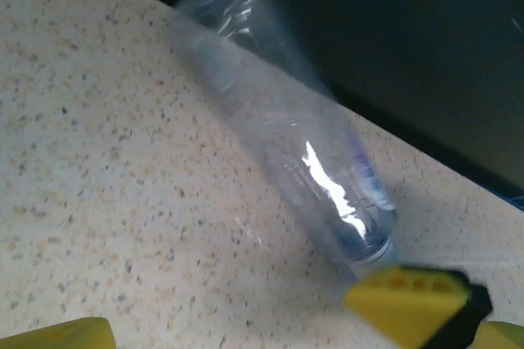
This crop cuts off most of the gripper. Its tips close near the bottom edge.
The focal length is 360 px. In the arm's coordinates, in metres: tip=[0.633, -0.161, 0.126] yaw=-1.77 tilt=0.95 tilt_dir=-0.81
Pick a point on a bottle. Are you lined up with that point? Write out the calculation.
Bottle: at (228, 25)
Where the gripper would land if lowered straight down: (156, 318)
Error right in the picture ≈ 0.022 m
Error up in the picture ≈ 0.169 m
Picture right, in the arm's axes = (cos(yaw), sin(yaw)) = (cos(-1.77), sin(-1.77)) = (-0.198, -0.980)
Picture up, in the arm's axes = (-sin(yaw), cos(yaw)) = (0.980, -0.198)
Move = error right * picture right + error up * picture up = 0.022 * (-0.198, -0.980) + 0.169 * (0.980, -0.198) = (0.161, -0.055) m
Target = tip + move = (0.633, -0.161) + (0.161, -0.055) = (0.794, -0.216) m
Length of the move = sqrt(0.161^2 + (-0.055)^2) = 0.170 m
Lined up (within 0.02 m)? 0.170 >= 0.02, so no
